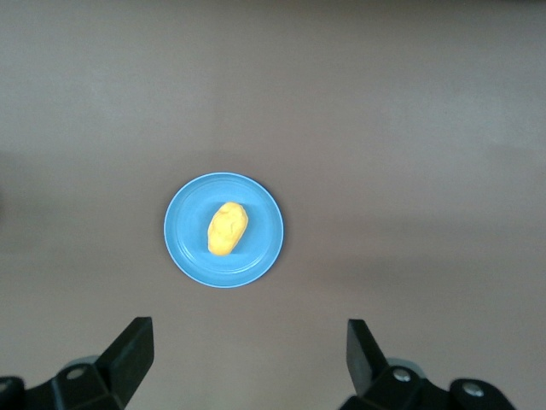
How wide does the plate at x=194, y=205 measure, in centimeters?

20.1cm

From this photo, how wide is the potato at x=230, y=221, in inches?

2.1in

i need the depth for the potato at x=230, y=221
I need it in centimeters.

51.2cm

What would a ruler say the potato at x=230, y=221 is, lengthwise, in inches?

3.4in

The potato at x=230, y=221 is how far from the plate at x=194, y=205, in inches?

3.5in

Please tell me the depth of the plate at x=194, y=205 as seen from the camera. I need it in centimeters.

56.2cm

